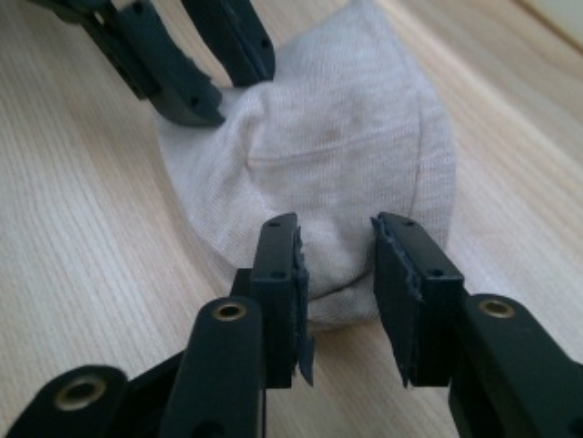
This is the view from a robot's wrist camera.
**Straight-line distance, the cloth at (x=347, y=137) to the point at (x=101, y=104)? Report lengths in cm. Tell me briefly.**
As the crow flies, the cloth at (x=347, y=137) to the point at (x=101, y=104) is 10.8 centimeters.

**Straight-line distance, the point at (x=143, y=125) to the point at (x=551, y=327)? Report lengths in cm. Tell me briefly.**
As the crow flies, the point at (x=143, y=125) to the point at (x=551, y=327) is 15.2 centimeters.

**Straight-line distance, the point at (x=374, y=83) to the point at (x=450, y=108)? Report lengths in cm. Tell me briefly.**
As the crow flies, the point at (x=374, y=83) to the point at (x=450, y=108) is 6.7 centimeters.

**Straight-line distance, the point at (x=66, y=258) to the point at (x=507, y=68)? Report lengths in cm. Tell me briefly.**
As the crow flies, the point at (x=66, y=258) to the point at (x=507, y=68) is 17.7 centimeters.

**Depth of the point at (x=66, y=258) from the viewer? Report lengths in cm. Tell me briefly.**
Along the camera's viewing axis, the point at (x=66, y=258) is 12.9 centimeters out.

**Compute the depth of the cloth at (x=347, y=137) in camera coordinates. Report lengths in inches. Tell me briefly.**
Measured from the camera, the cloth at (x=347, y=137) is 3.7 inches away.

